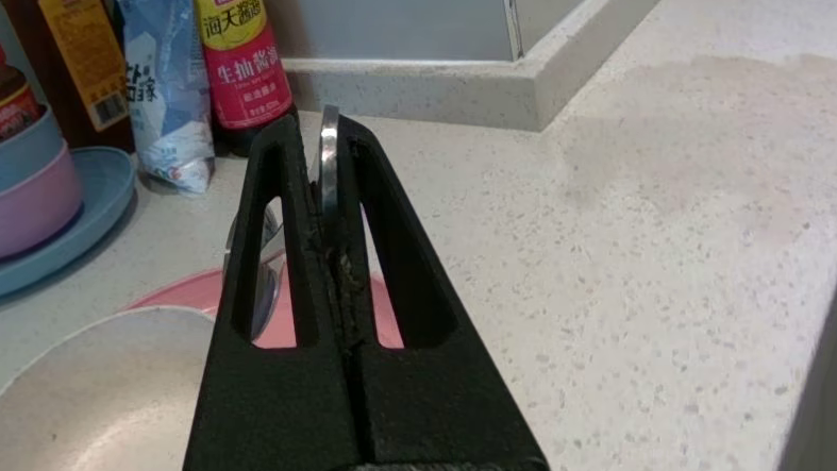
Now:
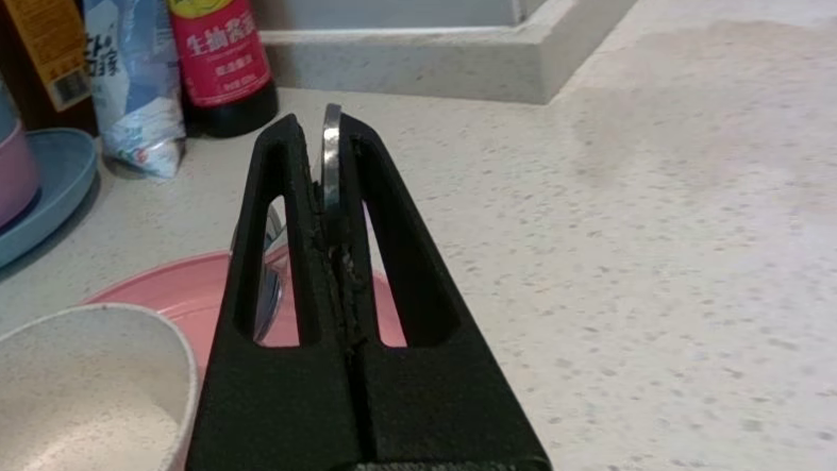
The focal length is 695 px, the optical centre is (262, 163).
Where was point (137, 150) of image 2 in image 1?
[172, 168]
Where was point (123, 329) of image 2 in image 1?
[174, 325]
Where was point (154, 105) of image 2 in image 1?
[187, 128]
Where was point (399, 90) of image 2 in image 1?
[410, 116]
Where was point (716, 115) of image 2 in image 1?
[689, 144]
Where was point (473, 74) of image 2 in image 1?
[476, 103]
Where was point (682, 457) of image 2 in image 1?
[633, 434]
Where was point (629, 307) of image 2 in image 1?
[600, 312]
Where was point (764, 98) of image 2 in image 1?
[732, 129]
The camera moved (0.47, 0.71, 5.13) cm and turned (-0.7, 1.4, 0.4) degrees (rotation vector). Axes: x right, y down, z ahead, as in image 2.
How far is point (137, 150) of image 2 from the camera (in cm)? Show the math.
Same point in image 1: (172, 168)
Lens distortion: small
Without the rotation = (172, 168) rotated by (0.7, -1.4, -0.4) degrees = (155, 160)
Shift in x = 155 − 137 = 18 px
Pixels from centre = 155 − 262 = -107 px
Depth = (focal length × move right − pixels from centre × move ahead) ÷ shift = (695 × 0.47 − (-107) × 5.13) ÷ 18 = (326.65 − (-548.91)) ÷ 18 = 875.56 ÷ 18 = 48.6 cm
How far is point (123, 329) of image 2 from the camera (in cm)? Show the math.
Same point in image 1: (174, 325)
Lens distortion: small
Without the rotation = (174, 325) rotated by (0.7, -1.4, -0.4) degrees = (158, 317)
Shift in x = 158 − 123 = 35 px
Pixels from centre = 158 − 262 = -104 px
Depth = (focal length × move right − pixels from centre × move ahead) ÷ shift = (695 × 0.47 − (-104) × 5.13) ÷ 35 = (326.65 − (-533.52)) ÷ 35 = 860.17 ÷ 35 = 24.6 cm
